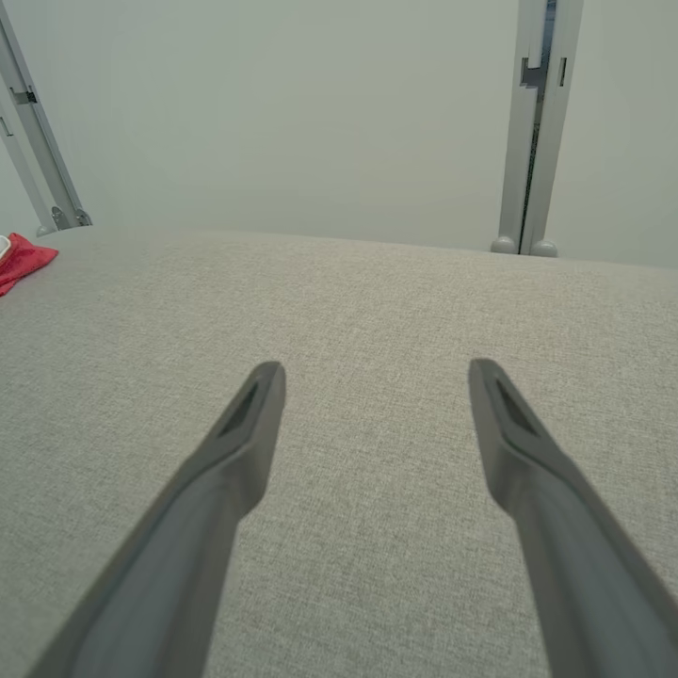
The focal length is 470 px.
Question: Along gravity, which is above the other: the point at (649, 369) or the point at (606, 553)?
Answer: point at (606, 553)

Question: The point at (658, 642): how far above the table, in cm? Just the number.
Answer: 13.6

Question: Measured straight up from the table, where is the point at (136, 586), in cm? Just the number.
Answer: 14.2

